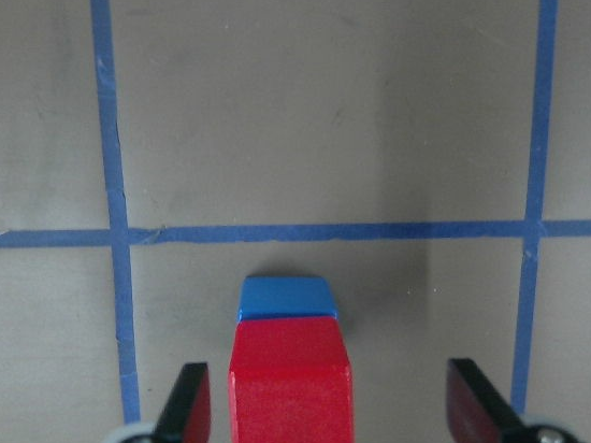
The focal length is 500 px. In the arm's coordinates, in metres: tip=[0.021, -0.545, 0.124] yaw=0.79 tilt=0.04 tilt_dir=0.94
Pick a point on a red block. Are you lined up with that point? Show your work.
Red block: at (290, 369)
Spot straight below the gripper: (306, 293)
Error right in the image: about -0.010 m
Error up in the image: about -0.013 m
Image right, in the arm's axes = (cos(yaw), sin(yaw)) = (cos(0.79), sin(0.79)) = (0.704, 0.710)
Image up, in the arm's axes = (-sin(yaw), cos(yaw)) = (-0.710, 0.704)
Move = error right * image right + error up * image up = -0.010 * (0.704, 0.710) + (-0.013) * (-0.710, 0.704) = (0.002, -0.016) m
Target = tip + move = (0.021, -0.545) + (0.002, -0.016) = (0.023, -0.561) m
Length of the move = sqrt(0.002^2 + (-0.016)^2) = 0.016 m
Lined up (within 0.02 m)? 0.016 < 0.02, so yes
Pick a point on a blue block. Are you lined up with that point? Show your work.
Blue block: at (269, 297)
Spot straight below the gripper: (306, 293)
Error right in the image: about -0.019 m
Error up in the image: about -0.002 m
Image right, in the arm's axes = (cos(yaw), sin(yaw)) = (cos(0.79), sin(0.79)) = (0.704, 0.710)
Image up, in the arm's axes = (-sin(yaw), cos(yaw)) = (-0.710, 0.704)
Move = error right * image right + error up * image up = -0.019 * (0.704, 0.710) + (-0.002) * (-0.710, 0.704) = (-0.012, -0.015) m
Target = tip + move = (0.021, -0.545) + (-0.012, -0.015) = (0.009, -0.560) m
Length of the move = sqrt((-0.012)^2 + (-0.015)^2) = 0.019 m
Lined up (within 0.02 m)? 0.019 < 0.02, so yes
